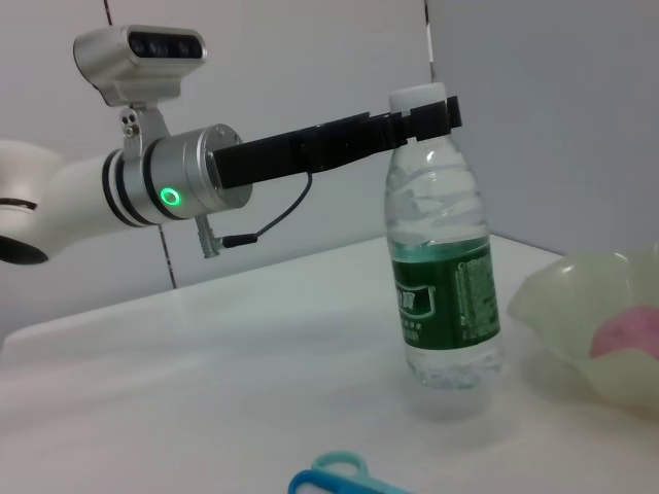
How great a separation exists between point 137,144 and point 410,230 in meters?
0.18

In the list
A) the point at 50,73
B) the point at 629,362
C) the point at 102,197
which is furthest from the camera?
the point at 50,73

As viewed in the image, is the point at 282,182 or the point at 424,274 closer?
the point at 424,274

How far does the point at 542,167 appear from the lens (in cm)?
69.1

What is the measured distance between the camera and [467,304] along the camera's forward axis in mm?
358

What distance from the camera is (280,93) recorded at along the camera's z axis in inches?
31.33

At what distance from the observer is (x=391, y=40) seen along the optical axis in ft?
2.71

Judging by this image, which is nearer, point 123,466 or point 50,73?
point 123,466

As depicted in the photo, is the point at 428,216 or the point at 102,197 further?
the point at 102,197

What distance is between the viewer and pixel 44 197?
43.6 cm

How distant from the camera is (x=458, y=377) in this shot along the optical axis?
36.9 centimetres

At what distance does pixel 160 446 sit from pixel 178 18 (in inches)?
20.03

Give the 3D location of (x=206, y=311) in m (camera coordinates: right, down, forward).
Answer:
(-0.146, 0.070, 0.699)

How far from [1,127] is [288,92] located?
13.15 inches

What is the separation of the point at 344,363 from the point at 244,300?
9.02 inches

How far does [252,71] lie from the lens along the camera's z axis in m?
0.78

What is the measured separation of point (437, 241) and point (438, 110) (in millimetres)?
72

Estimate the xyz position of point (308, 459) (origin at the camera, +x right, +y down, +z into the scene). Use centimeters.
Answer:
(-1.8, 13.4, 39.7)

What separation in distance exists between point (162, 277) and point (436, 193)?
54.1cm

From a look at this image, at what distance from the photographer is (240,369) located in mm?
537

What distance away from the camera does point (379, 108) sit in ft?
2.77

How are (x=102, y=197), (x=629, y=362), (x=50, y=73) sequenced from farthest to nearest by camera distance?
(x=50, y=73) → (x=102, y=197) → (x=629, y=362)

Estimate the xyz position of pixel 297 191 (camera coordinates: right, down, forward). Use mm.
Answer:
(-53, -76, 837)
